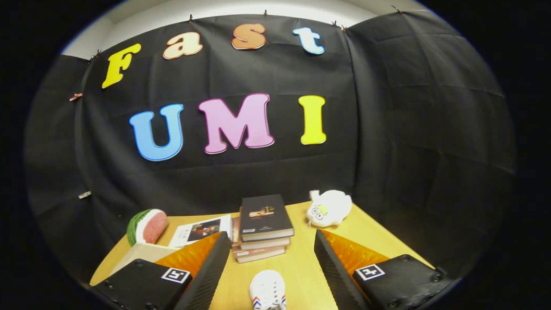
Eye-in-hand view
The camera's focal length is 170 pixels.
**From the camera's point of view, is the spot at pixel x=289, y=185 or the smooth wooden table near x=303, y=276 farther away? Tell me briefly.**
The spot at pixel x=289, y=185 sits farther back.

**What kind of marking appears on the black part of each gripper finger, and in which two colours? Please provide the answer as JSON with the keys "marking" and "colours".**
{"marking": "square fiducial tag", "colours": ["black", "white"]}

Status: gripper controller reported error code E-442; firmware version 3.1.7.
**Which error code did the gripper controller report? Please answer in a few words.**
Error code E-442

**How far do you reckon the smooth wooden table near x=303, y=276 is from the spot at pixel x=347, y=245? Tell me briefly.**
Around 401 millimeters, point to point.

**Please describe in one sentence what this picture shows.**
A wide-angle view from above a two-fingered gripper shows a wooden table holding books, a shoe and a few other objects, in front of a black curtain bearing colourful letters that read "Fast UMI".

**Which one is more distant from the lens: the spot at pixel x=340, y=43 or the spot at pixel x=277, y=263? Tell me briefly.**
The spot at pixel x=340, y=43, I'd say.

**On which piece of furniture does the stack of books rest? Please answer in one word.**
Table

